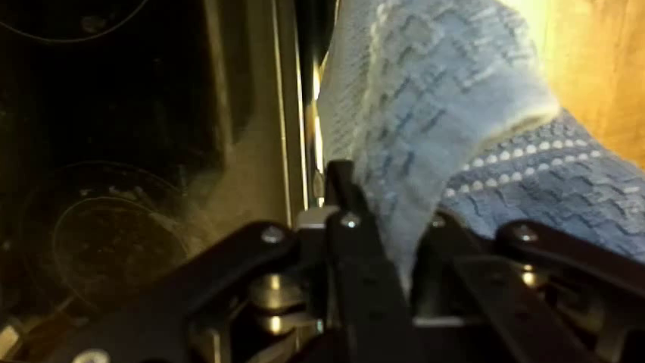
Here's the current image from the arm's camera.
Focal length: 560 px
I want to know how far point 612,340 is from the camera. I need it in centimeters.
Somewhere near 11.6 centimeters.
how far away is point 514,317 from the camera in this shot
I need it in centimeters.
Point 514,317 sits about 9.5 centimeters away.
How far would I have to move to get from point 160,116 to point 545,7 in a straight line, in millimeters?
Best guess: 1095 millimeters.
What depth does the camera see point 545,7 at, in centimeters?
129.5 centimeters from the camera.
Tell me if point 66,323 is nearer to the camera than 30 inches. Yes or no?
Yes
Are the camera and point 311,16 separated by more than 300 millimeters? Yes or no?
Yes
